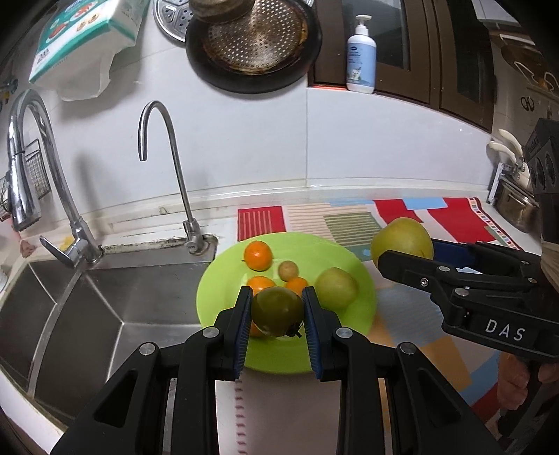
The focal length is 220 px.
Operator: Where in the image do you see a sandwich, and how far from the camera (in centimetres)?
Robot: not found
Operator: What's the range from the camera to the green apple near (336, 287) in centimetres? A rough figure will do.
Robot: 22 centimeters
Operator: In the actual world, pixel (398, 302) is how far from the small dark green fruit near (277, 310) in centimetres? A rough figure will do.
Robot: 22 centimeters
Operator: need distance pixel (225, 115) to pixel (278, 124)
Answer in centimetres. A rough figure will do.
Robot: 10 centimeters
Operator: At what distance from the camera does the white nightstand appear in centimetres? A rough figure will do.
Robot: not in this picture
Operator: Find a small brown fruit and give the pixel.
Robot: (288, 270)
